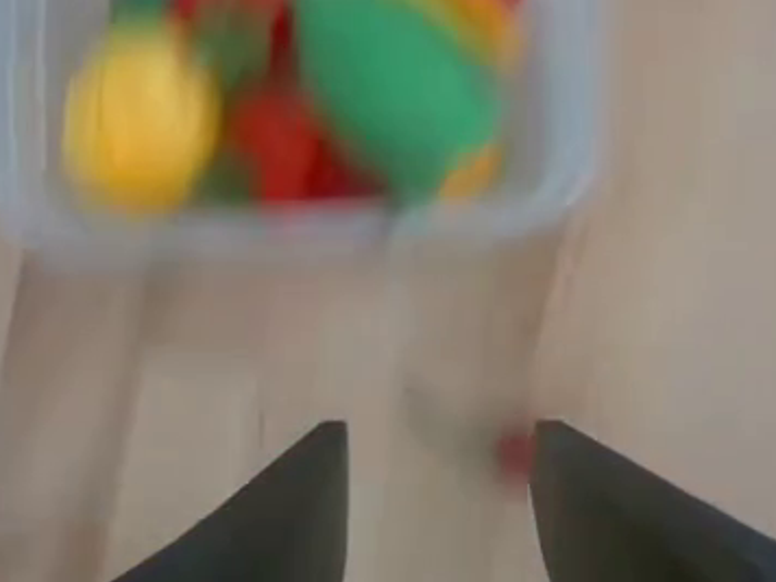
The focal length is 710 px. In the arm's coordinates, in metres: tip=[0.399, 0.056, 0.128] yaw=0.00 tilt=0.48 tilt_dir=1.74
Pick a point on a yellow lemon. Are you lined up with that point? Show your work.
Yellow lemon: at (138, 116)
Where the gripper would land: (445, 419)
Error right in the image: about -0.087 m
Error up in the image: about 0.086 m
Image right, in the arm's axes = (cos(yaw), sin(yaw)) = (cos(0.00), sin(0.00)) = (1.000, 0.000)
Image up, in the arm's axes = (-sin(yaw), cos(yaw)) = (0.000, 1.000)
Move = error right * image right + error up * image up = -0.087 * (1.000, 0.000) + 0.086 * (0.000, 1.000) = (-0.087, 0.086) m
Goal = tip + move = (0.399, 0.056) + (-0.087, 0.086) = (0.312, 0.142) m
Length of the move = sqrt((-0.087)^2 + 0.086^2) = 0.122 m
Lined up (within 0.02 m)? 0.122 >= 0.02, so no
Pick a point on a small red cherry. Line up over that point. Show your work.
Small red cherry: at (513, 452)
Where the gripper would land: (445, 419)
Error right in the image: about 0.023 m
Error up in the image: about -0.011 m
Image right, in the arm's axes = (cos(yaw), sin(yaw)) = (cos(0.00), sin(0.00)) = (1.000, 0.000)
Image up, in the arm's axes = (-sin(yaw), cos(yaw)) = (0.000, 1.000)
Move = error right * image right + error up * image up = 0.023 * (1.000, 0.000) + (-0.011) * (0.000, 1.000) = (0.023, -0.011) m
Goal = tip + move = (0.399, 0.056) + (0.023, -0.011) = (0.422, 0.045) m
Length of the move = sqrt(0.023^2 + (-0.011)^2) = 0.025 m
Lined up to begin with (within 0.02 m)? 0.025 >= 0.02, so no
